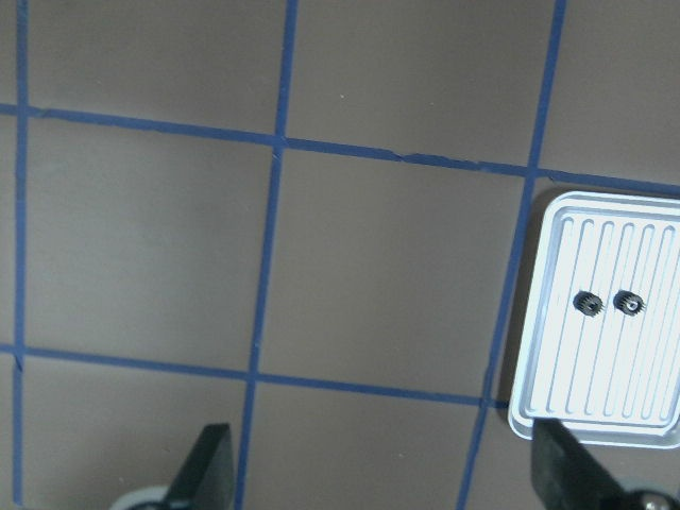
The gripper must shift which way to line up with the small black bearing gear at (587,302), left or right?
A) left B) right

B)

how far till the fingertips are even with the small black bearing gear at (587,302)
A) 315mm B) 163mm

A)

